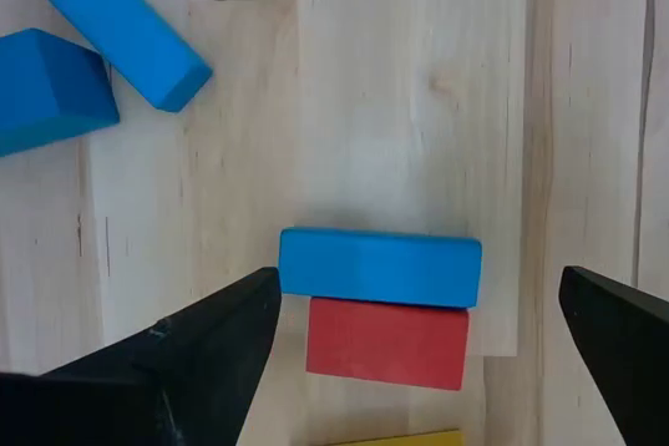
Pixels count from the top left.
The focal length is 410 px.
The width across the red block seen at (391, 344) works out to 2.9 cm.
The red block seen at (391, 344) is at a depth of 15.3 cm.
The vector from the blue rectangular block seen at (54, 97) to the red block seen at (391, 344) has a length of 14.9 cm.
